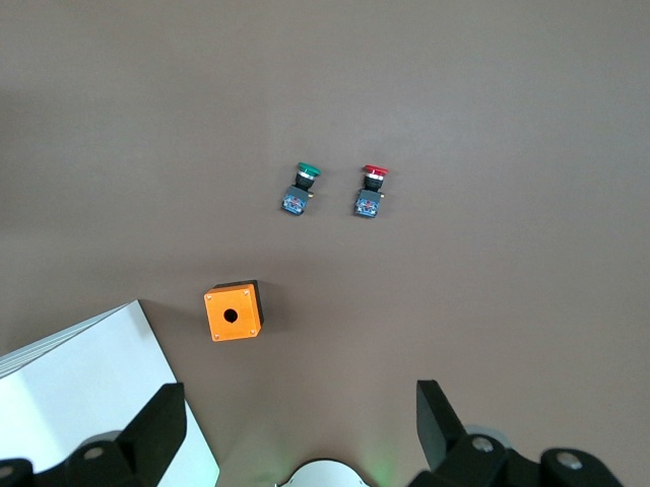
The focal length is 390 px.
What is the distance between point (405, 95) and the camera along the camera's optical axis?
61.4 cm

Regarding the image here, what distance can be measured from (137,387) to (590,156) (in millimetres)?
785

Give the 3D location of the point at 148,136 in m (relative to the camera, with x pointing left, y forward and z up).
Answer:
(0.290, 0.634, 0.177)

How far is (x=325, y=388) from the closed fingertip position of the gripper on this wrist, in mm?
563

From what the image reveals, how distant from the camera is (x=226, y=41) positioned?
1.994 feet

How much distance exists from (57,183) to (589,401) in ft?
3.236

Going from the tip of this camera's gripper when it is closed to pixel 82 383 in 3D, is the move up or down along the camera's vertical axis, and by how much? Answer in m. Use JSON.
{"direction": "down", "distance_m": 0.110}

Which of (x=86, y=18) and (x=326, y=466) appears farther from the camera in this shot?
(x=326, y=466)

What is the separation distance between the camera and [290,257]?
0.658m

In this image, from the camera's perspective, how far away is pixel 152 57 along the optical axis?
615 millimetres

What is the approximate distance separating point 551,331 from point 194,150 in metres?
0.671

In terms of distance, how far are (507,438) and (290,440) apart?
1.277 feet

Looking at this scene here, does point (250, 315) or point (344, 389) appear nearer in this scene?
point (250, 315)

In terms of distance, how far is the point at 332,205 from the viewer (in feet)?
2.112

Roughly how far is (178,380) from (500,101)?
716 millimetres

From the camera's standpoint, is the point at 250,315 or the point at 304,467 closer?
the point at 250,315

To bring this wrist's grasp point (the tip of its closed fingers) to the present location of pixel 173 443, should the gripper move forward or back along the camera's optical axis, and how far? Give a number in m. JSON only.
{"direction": "back", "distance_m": 0.028}

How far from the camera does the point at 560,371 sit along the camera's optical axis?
0.677m

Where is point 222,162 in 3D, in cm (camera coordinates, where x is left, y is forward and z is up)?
(16.9, 63.8, 13.4)

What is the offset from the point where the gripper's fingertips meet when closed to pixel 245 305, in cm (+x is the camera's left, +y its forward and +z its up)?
(11.6, 44.5, -3.4)

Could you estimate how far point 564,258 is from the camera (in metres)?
0.646

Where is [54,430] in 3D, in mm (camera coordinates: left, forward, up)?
(291, 415, -198)

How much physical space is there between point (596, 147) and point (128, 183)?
759 mm

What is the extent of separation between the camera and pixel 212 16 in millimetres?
603

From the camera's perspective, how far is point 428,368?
68.2 centimetres
